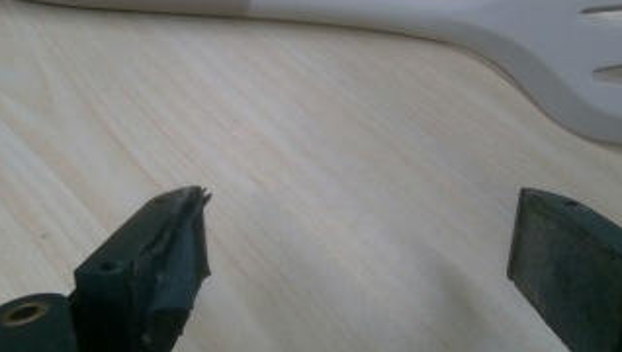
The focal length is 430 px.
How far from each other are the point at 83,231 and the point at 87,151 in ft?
0.09

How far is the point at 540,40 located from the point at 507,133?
38mm

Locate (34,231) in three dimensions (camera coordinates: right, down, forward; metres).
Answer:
(-0.084, 0.017, 0.130)

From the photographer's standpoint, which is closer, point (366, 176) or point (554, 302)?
point (554, 302)

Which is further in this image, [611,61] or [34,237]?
[611,61]

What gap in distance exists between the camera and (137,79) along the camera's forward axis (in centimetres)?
15.6

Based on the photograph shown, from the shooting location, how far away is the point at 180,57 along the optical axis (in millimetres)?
161

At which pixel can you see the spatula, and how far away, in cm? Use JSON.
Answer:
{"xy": [450, 14], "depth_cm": 16.1}

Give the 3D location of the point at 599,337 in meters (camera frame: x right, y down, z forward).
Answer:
(0.050, 0.028, 0.071)

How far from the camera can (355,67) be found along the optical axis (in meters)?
0.16

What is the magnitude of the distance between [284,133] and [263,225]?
0.111 ft

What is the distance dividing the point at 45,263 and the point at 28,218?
1.7cm

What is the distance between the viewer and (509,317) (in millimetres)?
119

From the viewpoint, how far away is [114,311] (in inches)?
2.48

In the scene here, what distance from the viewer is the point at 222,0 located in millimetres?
160

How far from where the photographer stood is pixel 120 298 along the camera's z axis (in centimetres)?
6.2

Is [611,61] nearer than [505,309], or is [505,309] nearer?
[505,309]

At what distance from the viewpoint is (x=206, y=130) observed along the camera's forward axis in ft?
0.48
